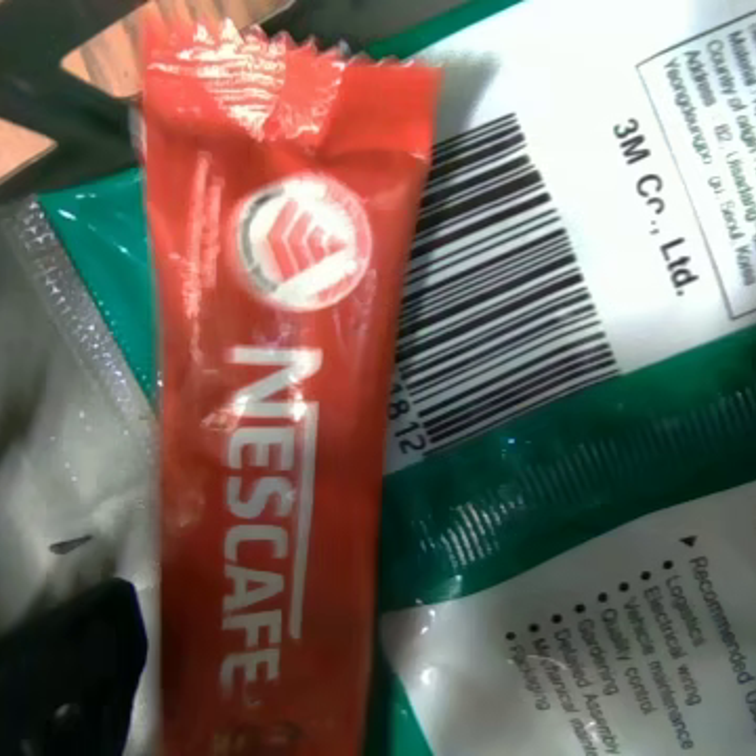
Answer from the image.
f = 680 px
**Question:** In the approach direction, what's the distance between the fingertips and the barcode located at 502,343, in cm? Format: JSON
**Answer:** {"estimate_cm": 1.7}

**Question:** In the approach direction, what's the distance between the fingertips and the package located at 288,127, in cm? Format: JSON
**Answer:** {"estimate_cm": 1.5}

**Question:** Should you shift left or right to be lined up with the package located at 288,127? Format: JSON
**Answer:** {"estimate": "left"}

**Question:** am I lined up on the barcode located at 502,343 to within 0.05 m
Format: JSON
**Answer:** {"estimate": true}

